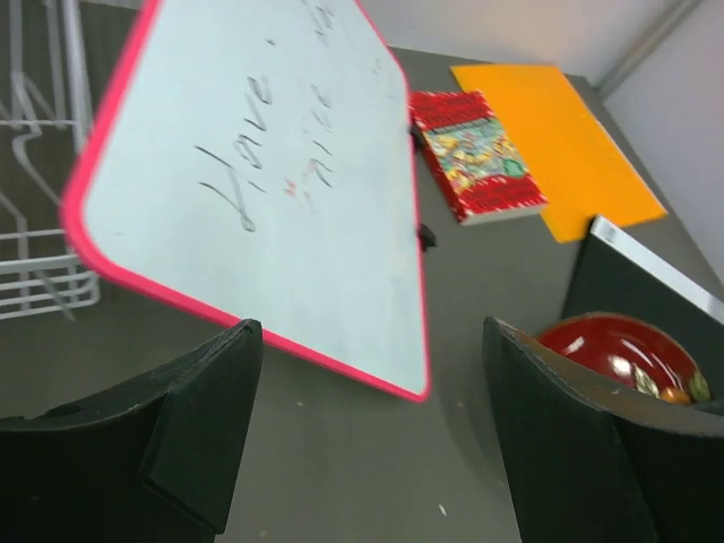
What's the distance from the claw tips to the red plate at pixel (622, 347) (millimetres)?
291 millimetres
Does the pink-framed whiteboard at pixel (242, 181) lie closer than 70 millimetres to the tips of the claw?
No
